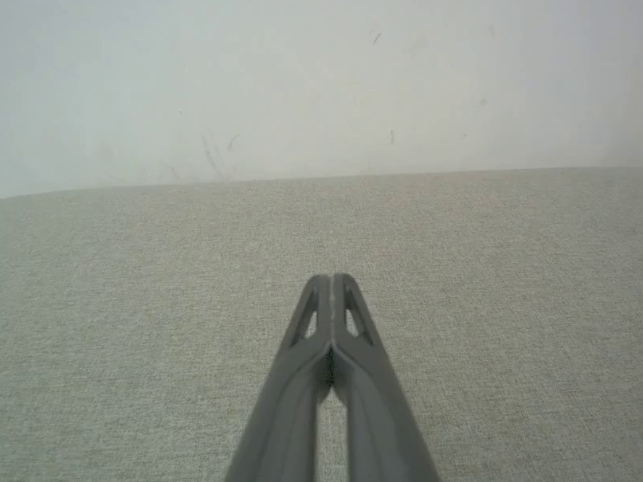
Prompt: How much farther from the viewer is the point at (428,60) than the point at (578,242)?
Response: 209 mm

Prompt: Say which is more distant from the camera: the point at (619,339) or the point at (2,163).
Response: the point at (2,163)

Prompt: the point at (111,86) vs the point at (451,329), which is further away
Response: the point at (111,86)

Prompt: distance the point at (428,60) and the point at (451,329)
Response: 402 mm

